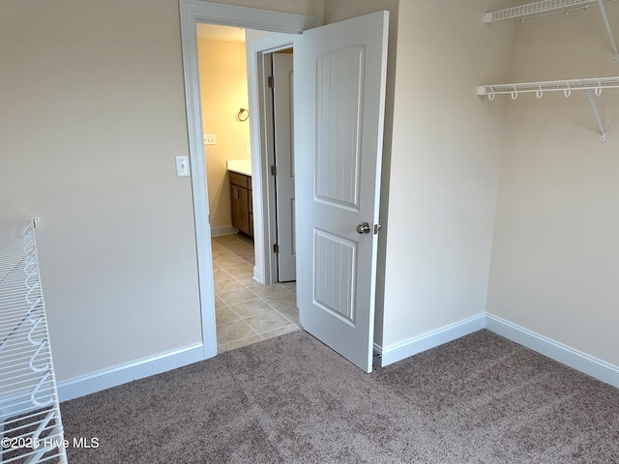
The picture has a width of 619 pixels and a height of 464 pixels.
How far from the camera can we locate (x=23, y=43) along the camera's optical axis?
6.41ft

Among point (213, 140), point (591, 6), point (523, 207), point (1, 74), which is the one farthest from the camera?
point (213, 140)

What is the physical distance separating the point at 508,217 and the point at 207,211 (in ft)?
6.52

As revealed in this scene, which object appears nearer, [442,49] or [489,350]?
[442,49]

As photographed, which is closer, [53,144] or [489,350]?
[53,144]

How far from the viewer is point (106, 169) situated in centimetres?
225

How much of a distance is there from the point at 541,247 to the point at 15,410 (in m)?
3.13

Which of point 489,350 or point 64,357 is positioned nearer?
point 64,357

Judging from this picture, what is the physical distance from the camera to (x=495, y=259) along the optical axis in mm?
3076

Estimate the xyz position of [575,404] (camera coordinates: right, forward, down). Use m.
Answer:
(1.43, 2.34, 0.93)

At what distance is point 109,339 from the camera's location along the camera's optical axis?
2.43 metres

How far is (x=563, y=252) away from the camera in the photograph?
8.70 feet

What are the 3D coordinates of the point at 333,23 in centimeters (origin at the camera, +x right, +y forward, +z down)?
(14, 252, -121)

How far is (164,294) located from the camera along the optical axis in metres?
2.55

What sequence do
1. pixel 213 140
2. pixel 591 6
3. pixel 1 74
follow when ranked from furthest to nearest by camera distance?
pixel 213 140
pixel 591 6
pixel 1 74

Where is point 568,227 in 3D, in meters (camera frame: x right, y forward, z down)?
(1.55, 2.60, -0.03)

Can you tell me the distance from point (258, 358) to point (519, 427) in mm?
1522

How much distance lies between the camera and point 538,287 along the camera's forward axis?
283 cm

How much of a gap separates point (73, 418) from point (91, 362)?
0.30 meters

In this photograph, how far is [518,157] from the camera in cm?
282

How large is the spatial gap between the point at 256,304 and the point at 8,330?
224 cm

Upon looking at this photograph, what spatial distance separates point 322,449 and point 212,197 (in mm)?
4078

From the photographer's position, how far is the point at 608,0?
7.23ft
